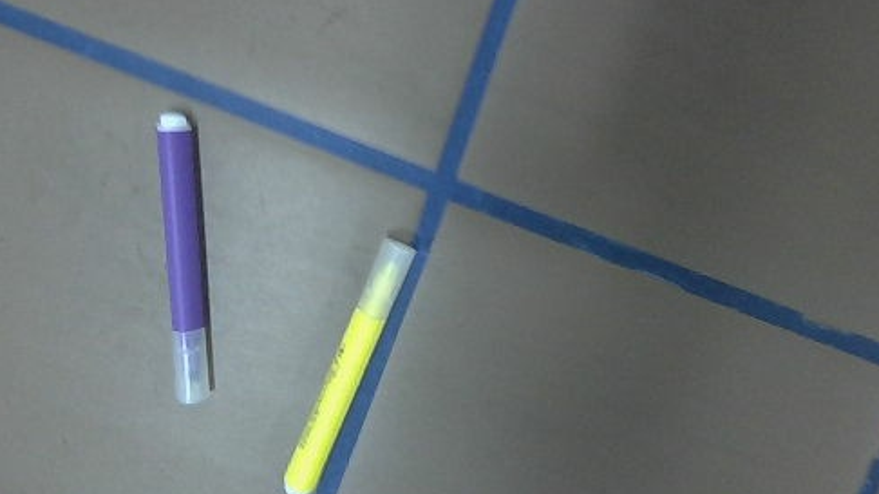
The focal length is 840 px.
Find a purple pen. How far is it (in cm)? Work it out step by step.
Pixel: (176, 134)
Opposite edges: (174, 112), (196, 402)
Apparent size = √((196 - 174)² + (402 - 112)²) = 291 px
True size ≈ 13.7 cm
Distance from the camera = focal length × true size / apparent size = 840 × 13.7 / 291 = 39.5 cm
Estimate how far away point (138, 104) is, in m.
0.38
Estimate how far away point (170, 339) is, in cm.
40.3
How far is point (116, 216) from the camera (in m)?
0.39
